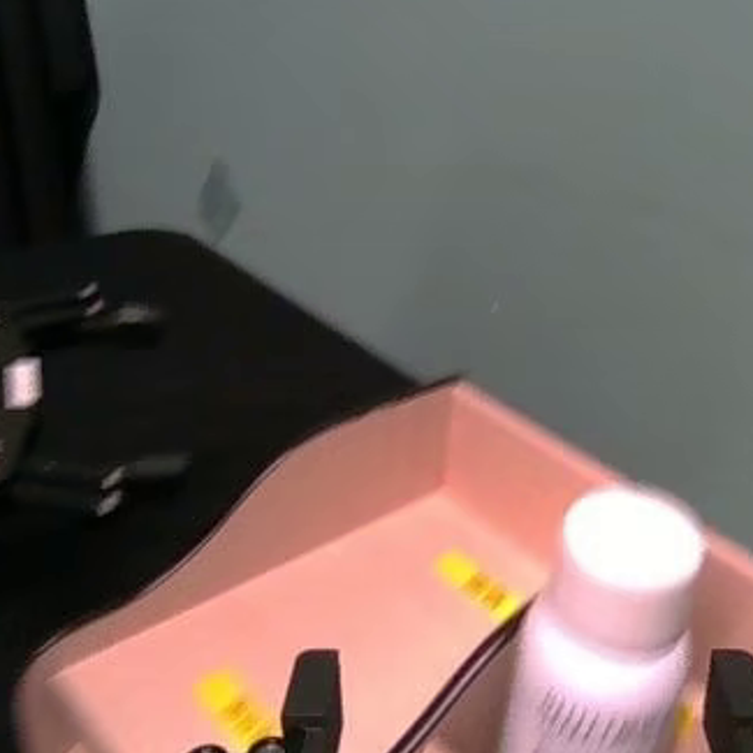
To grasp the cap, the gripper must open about 3.1 cm.
